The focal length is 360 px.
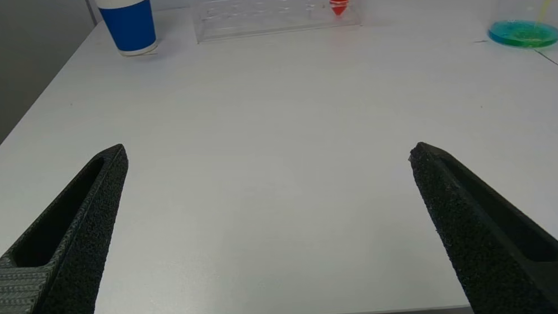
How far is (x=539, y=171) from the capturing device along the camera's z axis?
0.965 feet

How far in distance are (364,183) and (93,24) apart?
689 mm

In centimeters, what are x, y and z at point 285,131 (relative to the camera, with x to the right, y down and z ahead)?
(0.6, -2.4, 35.1)

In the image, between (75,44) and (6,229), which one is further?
(75,44)

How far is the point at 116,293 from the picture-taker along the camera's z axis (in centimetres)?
22.8

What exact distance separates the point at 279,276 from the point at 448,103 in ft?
0.82

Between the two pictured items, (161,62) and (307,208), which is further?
(161,62)

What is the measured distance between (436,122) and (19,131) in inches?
17.37

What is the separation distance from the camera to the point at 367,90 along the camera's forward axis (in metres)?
0.40

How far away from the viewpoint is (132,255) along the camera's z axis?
9.87 inches

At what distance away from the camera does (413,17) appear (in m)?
0.54

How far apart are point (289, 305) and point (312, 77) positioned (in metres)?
0.28

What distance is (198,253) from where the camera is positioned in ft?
0.82

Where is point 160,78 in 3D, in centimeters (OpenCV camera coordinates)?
(-15.4, -10.1, 45.6)

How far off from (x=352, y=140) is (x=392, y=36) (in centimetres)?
23.4

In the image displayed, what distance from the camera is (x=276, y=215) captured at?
272 millimetres

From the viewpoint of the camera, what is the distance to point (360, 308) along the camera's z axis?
21.5 cm

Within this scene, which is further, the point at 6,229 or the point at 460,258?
the point at 6,229

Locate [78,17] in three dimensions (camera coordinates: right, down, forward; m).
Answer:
(-0.413, -0.288, 0.709)

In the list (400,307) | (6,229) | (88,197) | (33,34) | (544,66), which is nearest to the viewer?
(88,197)

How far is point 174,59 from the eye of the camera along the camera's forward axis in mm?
495

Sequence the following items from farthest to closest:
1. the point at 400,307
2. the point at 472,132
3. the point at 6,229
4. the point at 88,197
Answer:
the point at 472,132 > the point at 6,229 > the point at 400,307 > the point at 88,197

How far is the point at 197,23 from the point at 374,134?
34.5 cm
